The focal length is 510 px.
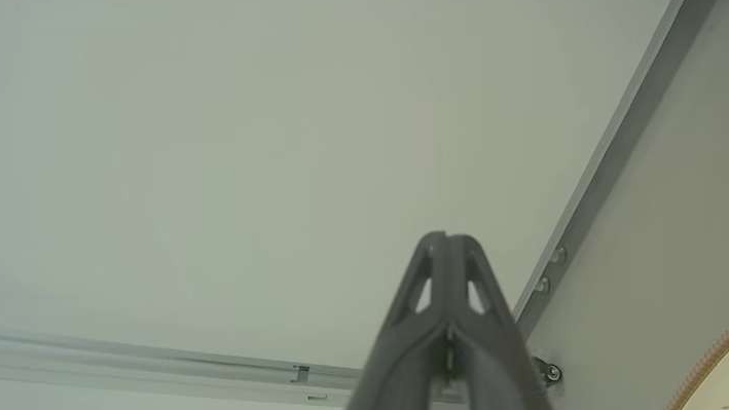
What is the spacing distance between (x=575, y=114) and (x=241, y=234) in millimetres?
611

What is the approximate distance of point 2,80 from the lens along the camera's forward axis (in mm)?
783

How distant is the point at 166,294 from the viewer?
1.018 metres

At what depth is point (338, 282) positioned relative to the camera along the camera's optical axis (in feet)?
3.265

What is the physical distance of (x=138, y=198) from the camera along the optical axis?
895 millimetres

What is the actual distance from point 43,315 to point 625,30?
116.8 cm

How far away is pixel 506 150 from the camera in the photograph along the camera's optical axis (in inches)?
32.40

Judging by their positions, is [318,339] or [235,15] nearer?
[235,15]

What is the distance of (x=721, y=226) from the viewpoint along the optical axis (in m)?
0.605

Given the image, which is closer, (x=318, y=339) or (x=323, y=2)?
(x=323, y=2)

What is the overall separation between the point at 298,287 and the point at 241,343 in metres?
0.207

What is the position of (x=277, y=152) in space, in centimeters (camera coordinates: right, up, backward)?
(-13.9, 8.4, -84.0)

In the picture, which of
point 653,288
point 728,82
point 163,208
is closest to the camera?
point 728,82

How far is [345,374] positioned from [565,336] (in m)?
0.477

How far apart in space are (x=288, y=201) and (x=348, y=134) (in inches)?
6.63

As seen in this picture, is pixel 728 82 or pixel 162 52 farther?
pixel 162 52

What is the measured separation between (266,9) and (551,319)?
78.4 cm

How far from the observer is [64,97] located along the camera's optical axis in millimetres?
795

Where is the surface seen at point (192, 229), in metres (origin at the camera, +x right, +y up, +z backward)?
(-0.297, -0.044, -0.928)

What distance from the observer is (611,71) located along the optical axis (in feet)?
2.416

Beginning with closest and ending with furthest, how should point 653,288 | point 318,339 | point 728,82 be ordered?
1. point 728,82
2. point 653,288
3. point 318,339

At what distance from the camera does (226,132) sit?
2.694ft

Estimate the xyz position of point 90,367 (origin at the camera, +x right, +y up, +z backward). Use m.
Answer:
(-0.546, -0.328, -1.081)
